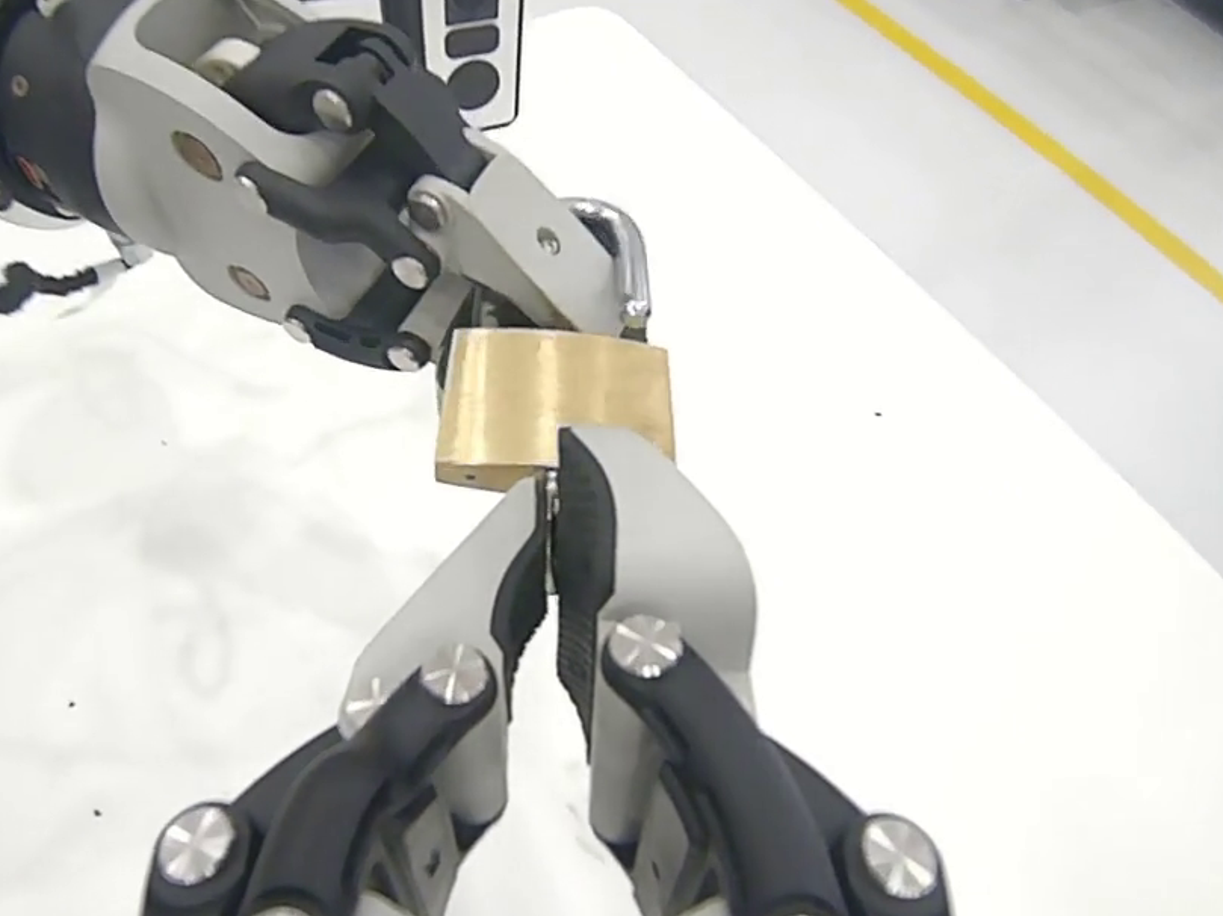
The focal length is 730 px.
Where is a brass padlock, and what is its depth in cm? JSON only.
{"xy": [517, 386], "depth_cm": 13.9}
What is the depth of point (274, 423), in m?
0.382
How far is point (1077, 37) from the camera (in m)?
2.213
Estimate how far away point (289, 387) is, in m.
0.393
